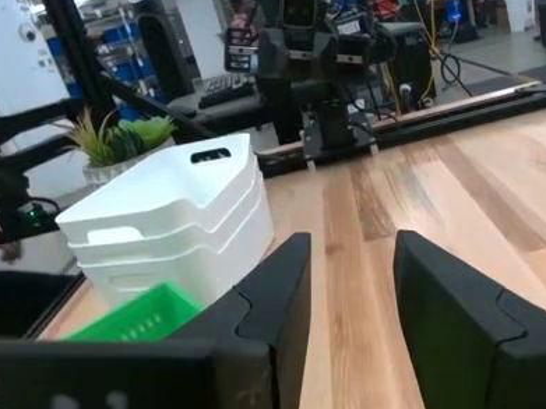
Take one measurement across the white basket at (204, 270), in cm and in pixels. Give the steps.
Real size: about 19.8 cm
Edge pixels: (107, 300), (272, 231)
Size in pixels = sqrt((272 - 107)^2 + (300 - 231)^2) = 179 px
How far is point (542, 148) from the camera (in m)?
0.602
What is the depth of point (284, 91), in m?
1.194
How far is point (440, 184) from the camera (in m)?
0.582
